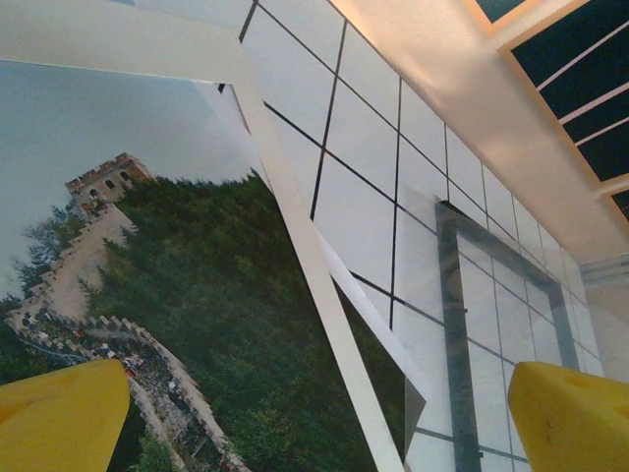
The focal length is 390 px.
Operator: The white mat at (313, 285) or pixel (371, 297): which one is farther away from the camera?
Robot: Pixel (371, 297).
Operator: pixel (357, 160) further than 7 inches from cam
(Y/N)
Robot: Y.
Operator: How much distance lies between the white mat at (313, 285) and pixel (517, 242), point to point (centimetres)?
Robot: 44.4 centimetres.
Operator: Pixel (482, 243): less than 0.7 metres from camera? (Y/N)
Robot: Y.
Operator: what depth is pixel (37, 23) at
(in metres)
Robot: 0.202 metres.
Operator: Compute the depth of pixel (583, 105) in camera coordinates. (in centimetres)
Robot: 49.5 centimetres.
